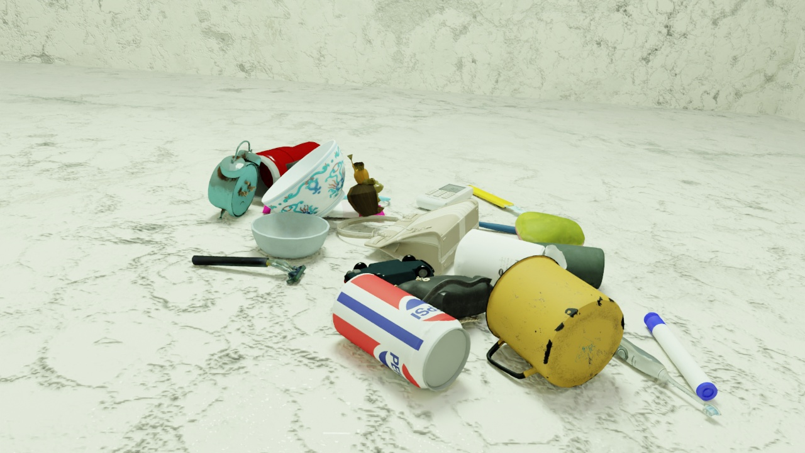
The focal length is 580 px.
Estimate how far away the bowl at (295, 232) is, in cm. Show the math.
Opposite edges: (251, 229), (329, 229)
Real size ≈ 10.8 cm
Size in pixels = 329 - 251 = 78 px
Depth = focal length * real size / size in pixels = 580 * 10.8 / 78 = 80.3 cm
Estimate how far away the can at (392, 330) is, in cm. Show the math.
Opposite edges: (336, 298), (464, 367)
Real size ≈ 14.0 cm
Size in pixels = sqrt((464 - 336)^2 + (367 - 298)^2) = 145 px
Depth = focal length * real size / size in pixels = 580 * 14.0 / 145 = 56.0 cm
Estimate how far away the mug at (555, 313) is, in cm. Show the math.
Opposite edges: (486, 321), (624, 321)
Real size ≈ 13.5 cm
Size in pixels = 624 - 486 = 138 px
Depth = focal length * real size / size in pixels = 580 * 13.5 / 138 = 56.7 cm
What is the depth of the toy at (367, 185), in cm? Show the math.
Opposite edges: (363, 162), (363, 216)
Real size ≈ 8.4 cm
Size in pixels = 216 - 162 = 54 px
Depth = focal length * real size / size in pixels = 580 * 8.4 / 54 = 90.2 cm
